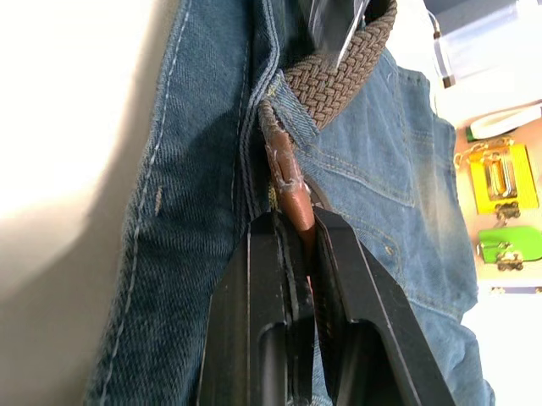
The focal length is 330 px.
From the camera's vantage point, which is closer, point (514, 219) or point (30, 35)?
point (30, 35)

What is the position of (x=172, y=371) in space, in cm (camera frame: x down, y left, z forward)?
(4.2, 2.4, 8.0)

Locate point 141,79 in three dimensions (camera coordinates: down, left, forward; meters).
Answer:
(-0.039, 0.041, 0.107)

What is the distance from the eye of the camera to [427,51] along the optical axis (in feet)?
1.863

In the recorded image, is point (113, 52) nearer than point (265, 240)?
No

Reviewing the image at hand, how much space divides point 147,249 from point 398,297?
61mm

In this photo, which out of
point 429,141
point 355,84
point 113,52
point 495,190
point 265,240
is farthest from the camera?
point 495,190

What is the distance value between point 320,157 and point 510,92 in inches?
17.86

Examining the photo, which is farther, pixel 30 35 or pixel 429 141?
pixel 429 141

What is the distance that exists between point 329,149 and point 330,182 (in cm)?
2.4

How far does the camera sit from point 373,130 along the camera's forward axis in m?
0.268

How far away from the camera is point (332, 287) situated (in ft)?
0.209

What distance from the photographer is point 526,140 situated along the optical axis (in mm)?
496

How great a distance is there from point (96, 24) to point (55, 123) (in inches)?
1.42

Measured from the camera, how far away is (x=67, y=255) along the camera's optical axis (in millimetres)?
82

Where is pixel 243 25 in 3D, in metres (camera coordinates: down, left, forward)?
(-0.073, 0.011, 0.137)

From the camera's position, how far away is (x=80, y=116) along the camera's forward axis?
9.1cm

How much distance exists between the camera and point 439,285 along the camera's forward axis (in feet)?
0.992

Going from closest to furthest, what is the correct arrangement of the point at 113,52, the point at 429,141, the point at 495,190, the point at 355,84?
the point at 113,52
the point at 355,84
the point at 429,141
the point at 495,190

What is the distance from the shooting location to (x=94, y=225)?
88mm

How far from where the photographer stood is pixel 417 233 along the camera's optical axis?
302mm

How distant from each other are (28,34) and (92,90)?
0.019 metres

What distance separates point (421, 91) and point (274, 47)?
329 millimetres
